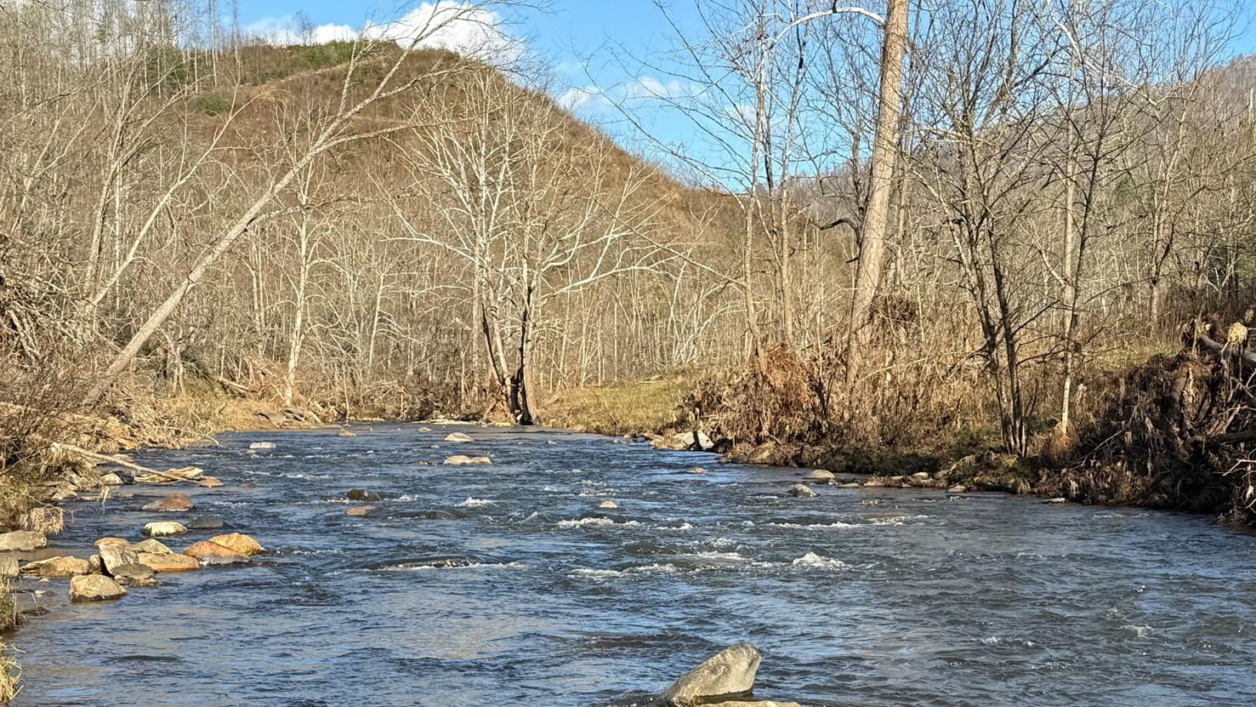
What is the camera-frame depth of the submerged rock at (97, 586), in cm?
993.8
